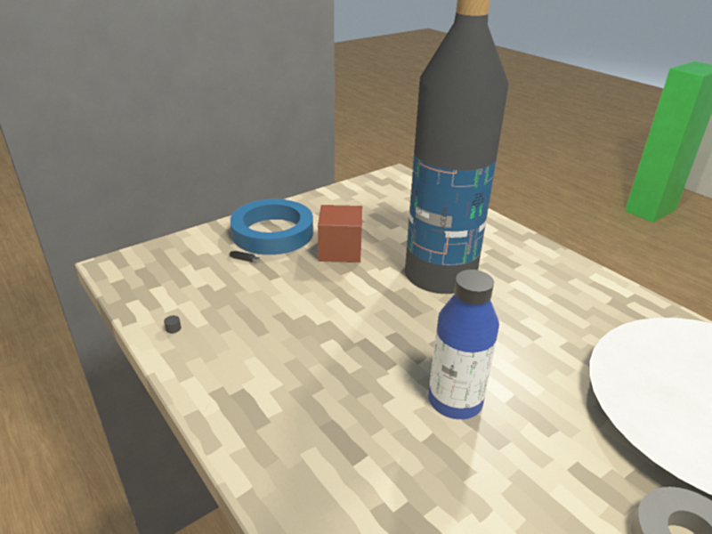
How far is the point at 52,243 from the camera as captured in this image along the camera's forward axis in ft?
2.888

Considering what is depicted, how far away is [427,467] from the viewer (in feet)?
1.521

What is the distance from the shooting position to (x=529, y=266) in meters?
0.713

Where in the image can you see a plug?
(243, 256)

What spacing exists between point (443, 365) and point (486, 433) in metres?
0.074

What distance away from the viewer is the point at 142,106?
870 mm

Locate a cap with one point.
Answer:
[172, 324]

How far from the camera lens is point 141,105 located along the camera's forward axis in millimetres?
868

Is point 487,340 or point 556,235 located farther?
point 556,235

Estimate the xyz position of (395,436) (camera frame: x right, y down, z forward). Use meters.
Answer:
(0.034, 0.145, 0.489)

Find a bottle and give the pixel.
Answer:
(455, 151)

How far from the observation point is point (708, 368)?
56.0cm

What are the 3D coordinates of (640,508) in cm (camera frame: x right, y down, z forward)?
(20.7, 17.6, 41.5)

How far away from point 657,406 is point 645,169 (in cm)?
244.9

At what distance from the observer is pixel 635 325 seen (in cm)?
58.7

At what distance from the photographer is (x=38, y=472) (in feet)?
4.962

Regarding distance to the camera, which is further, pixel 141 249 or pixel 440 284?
pixel 141 249

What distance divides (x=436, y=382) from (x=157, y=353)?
10.97 inches

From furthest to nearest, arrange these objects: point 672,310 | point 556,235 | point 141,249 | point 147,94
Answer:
point 556,235 > point 147,94 > point 141,249 > point 672,310

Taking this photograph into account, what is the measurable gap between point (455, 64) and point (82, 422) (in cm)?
156.5
